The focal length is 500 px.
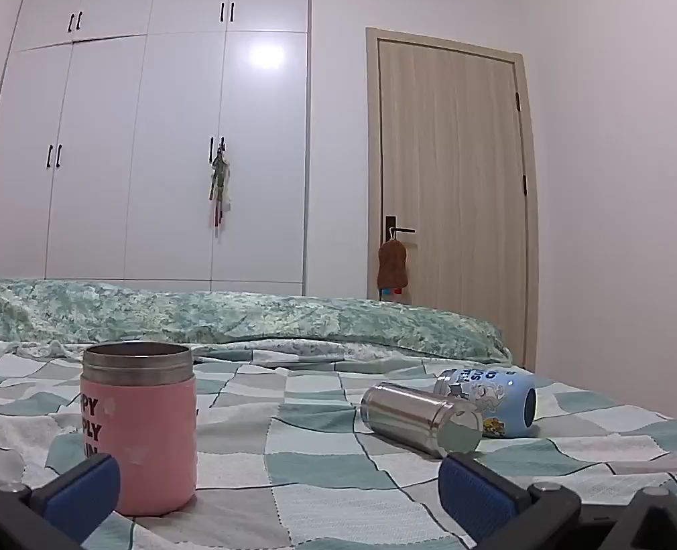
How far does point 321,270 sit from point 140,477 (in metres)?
2.10

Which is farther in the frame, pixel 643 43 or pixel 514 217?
pixel 514 217

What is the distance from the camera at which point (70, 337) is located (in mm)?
1087

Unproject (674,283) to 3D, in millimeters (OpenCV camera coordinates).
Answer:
(1263, -10, 1572)

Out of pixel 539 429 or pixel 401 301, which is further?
pixel 401 301

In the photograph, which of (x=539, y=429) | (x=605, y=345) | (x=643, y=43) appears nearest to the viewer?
(x=539, y=429)

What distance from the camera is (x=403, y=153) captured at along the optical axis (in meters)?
2.48

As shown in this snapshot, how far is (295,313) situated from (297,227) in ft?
4.04

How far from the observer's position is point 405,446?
0.51 m

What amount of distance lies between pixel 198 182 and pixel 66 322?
1309mm

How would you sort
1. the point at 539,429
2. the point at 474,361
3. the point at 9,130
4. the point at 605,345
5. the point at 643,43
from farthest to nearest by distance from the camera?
the point at 9,130
the point at 605,345
the point at 643,43
the point at 474,361
the point at 539,429

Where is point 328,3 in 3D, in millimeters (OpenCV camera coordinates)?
(-18, -1507, 2484)

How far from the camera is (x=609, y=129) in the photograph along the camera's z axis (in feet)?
6.40

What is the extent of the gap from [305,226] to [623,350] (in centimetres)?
154.8

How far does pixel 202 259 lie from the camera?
90.90 inches

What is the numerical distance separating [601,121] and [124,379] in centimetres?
232.8

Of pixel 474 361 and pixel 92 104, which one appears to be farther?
pixel 92 104

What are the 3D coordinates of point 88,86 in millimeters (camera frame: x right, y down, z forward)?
(-1272, -1033, 2282)

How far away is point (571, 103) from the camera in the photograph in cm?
223.8

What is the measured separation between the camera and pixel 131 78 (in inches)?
91.13

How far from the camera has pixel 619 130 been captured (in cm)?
188.5

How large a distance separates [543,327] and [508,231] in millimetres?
532

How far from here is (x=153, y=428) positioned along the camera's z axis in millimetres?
291
